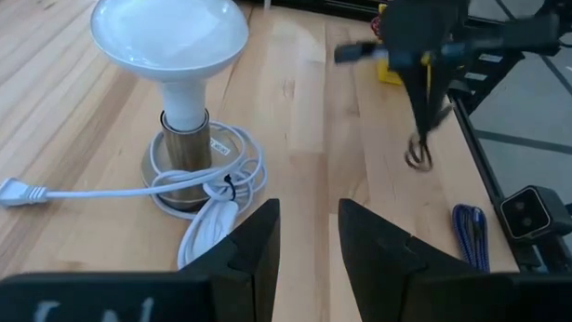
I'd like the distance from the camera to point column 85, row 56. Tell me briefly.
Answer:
In camera coordinates, point column 85, row 56 has a depth of 0.408 m.
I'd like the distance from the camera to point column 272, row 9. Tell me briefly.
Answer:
In camera coordinates, point column 272, row 9 has a depth of 0.565 m.
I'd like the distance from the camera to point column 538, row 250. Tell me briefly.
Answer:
In camera coordinates, point column 538, row 250 has a depth of 0.290 m.
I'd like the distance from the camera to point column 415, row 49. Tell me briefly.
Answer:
In camera coordinates, point column 415, row 49 has a depth of 0.246 m.
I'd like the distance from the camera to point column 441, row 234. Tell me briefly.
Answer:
In camera coordinates, point column 441, row 234 has a depth of 0.314 m.
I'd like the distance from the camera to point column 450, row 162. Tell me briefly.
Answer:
In camera coordinates, point column 450, row 162 has a depth of 0.382 m.
